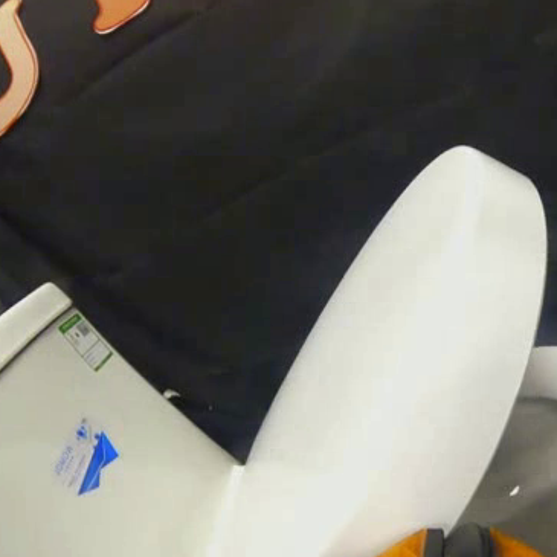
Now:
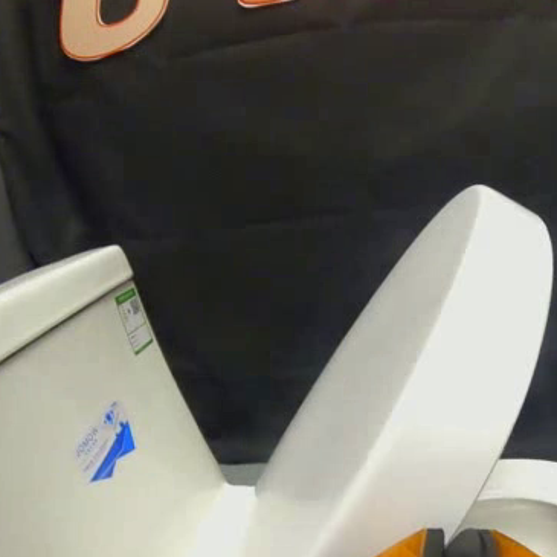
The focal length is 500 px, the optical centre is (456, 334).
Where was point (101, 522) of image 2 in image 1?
[101, 528]
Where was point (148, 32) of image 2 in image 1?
[34, 91]
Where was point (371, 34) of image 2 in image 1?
[231, 7]
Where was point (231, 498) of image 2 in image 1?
[249, 474]
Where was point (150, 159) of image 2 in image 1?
[91, 194]
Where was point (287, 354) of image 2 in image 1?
[295, 322]
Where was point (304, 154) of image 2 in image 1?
[220, 134]
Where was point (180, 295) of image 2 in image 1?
[176, 302]
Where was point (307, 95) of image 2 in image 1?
[197, 81]
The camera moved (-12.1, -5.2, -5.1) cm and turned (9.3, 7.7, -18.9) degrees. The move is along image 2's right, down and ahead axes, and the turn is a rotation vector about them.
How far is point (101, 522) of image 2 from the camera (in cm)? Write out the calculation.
In image 1: (101, 528)
Lens distortion: too large to triangulate
Depth ≈ 30.9 cm
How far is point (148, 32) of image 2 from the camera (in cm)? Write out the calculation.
In image 1: (34, 91)
Lens distortion: too large to triangulate
Depth ≈ 68.9 cm
